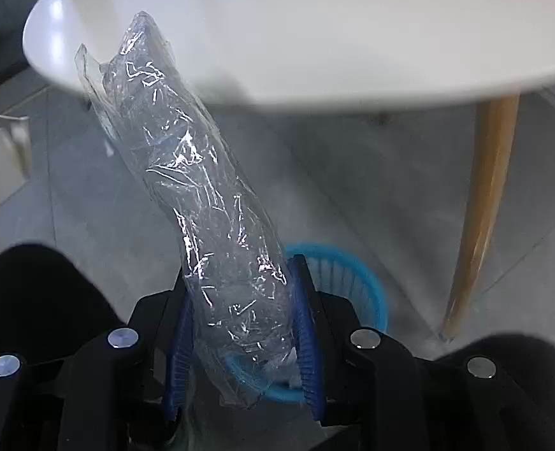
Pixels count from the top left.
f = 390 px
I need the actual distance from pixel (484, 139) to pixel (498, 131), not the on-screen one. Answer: ~2.3cm
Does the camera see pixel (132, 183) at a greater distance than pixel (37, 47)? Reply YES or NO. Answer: YES
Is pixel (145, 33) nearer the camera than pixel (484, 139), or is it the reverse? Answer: pixel (145, 33)
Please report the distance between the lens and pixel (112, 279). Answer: ~100.5cm
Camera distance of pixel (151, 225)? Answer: ~108.9cm
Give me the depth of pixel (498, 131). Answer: ~36.2cm
